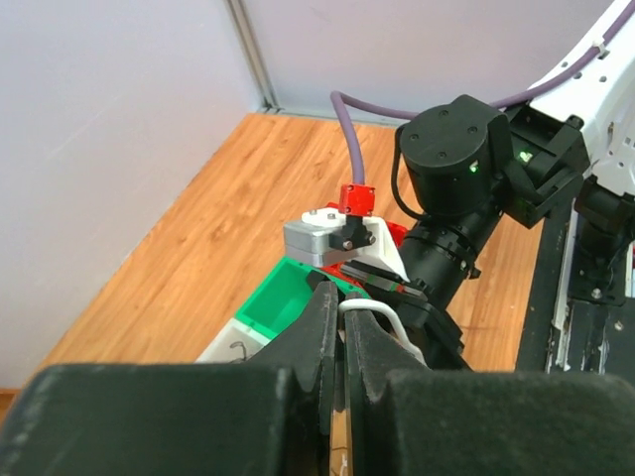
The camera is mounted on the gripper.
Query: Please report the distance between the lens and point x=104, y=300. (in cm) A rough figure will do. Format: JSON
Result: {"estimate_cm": 78}
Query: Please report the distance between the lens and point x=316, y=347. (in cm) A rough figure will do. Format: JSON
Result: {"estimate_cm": 9}
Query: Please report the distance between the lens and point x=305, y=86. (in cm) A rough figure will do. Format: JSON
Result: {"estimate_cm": 104}
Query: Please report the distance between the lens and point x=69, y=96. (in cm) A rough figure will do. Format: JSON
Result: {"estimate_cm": 69}
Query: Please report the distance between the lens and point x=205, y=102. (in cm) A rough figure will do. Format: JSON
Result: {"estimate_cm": 94}
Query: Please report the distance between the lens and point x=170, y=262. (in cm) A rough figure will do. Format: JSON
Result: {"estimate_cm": 81}
